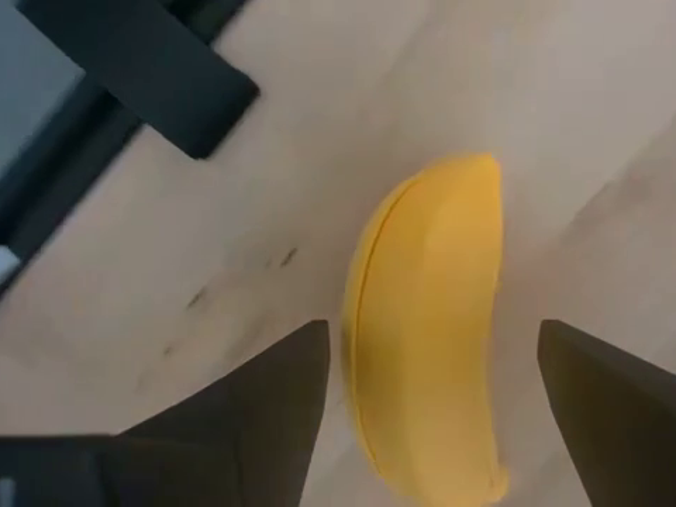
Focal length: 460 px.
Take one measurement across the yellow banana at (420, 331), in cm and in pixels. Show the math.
Real size ≈ 3.4 cm
Edge pixels: (344, 333), (489, 330)
Apparent size = √((489 - 344)² + (333 - 330)²) = 145 px
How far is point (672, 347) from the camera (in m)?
0.132
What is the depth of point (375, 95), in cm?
12.3
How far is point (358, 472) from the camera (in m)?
0.137
